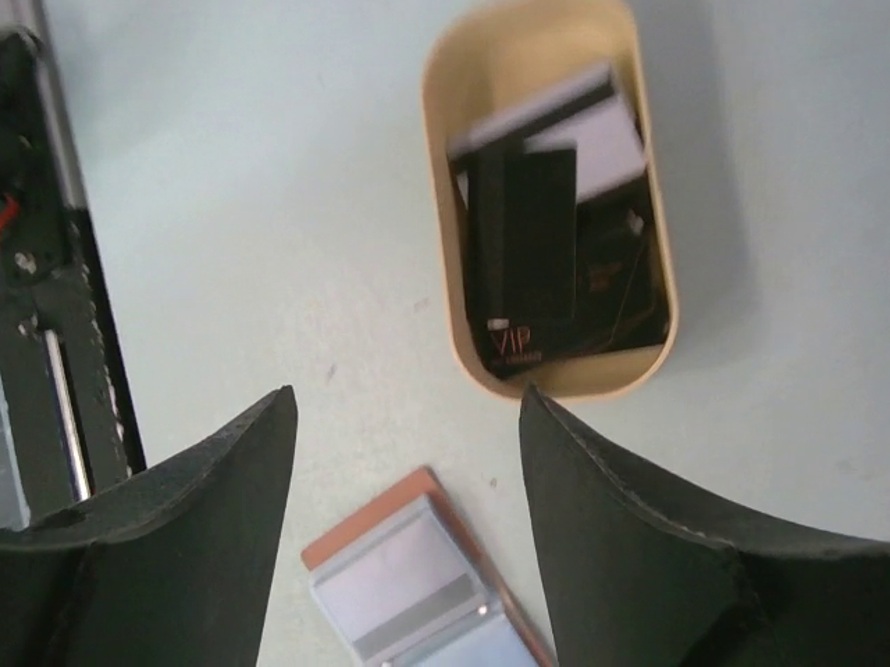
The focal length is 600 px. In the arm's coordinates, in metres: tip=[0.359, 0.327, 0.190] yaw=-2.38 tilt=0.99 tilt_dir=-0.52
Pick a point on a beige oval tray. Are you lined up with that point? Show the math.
Beige oval tray: pixel (519, 45)
Going straight down, the gripper lands at: (541, 377)
Error right in the image ≈ -0.007 m
Error up in the image ≈ 0.170 m
Image right, in the arm's axes = (cos(yaw), sin(yaw)) = (cos(-2.38), sin(-2.38)) = (-0.724, -0.690)
Image up, in the arm's axes = (-sin(yaw), cos(yaw)) = (0.690, -0.724)
Move = error right × image right + error up × image up = -0.007 × (-0.724, -0.690) + 0.170 × (0.690, -0.724) = (0.122, -0.118) m
New position = tip + move = (0.359, 0.327) + (0.122, -0.118) = (0.481, 0.209) m
Distance to move = √(0.122² + (-0.118)²) = 0.170 m
Lined up (within 0.02 m)? 0.170 ≥ 0.02, so no
